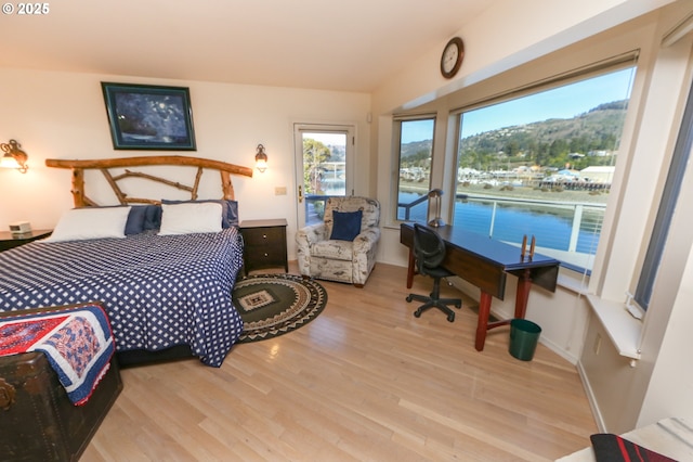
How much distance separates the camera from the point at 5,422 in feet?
3.76

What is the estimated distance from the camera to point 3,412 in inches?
44.8

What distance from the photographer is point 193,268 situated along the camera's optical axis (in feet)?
6.29

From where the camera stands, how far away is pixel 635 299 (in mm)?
1610

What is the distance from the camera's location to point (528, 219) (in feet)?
7.87

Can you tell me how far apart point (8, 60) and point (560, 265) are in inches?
213

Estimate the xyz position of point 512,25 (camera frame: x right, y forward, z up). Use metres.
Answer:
(0.99, 1.57, 1.23)

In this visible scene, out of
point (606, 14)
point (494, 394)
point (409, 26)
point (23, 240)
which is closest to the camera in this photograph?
point (606, 14)

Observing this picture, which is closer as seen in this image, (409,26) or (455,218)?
(409,26)

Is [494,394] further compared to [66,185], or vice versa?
[66,185]

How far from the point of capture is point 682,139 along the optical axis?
1.41 metres

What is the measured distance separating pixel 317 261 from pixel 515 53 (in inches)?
101

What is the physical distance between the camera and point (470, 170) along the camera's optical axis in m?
3.00

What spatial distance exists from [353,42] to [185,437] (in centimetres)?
299

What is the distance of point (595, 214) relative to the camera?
6.20 feet

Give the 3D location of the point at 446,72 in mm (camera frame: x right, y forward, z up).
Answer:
(818, 2145, 1295)

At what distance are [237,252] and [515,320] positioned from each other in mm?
2705

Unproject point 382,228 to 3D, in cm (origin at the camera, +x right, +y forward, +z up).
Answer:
(53, 382, 4)

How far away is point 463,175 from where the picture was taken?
3.08 meters

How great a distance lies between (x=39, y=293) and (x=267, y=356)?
146 centimetres

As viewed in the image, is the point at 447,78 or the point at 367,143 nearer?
the point at 447,78

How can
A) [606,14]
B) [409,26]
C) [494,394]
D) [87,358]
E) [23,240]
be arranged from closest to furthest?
[606,14], [87,358], [494,394], [409,26], [23,240]

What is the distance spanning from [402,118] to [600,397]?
3.24 meters
